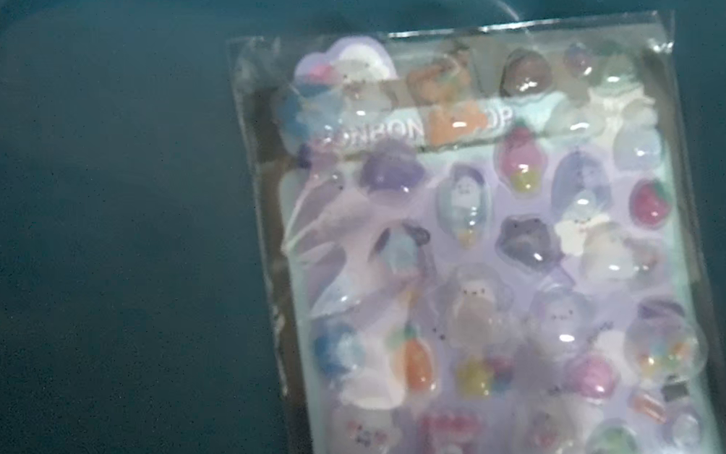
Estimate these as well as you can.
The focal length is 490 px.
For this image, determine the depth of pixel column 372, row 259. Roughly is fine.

10 centimetres, roughly.

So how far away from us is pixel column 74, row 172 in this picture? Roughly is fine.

Its depth is about 9 centimetres.

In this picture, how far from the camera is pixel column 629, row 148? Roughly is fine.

Estimated at 10 centimetres.

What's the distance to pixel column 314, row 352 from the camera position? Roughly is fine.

Close to 10 centimetres.

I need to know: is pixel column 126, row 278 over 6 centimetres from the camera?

yes

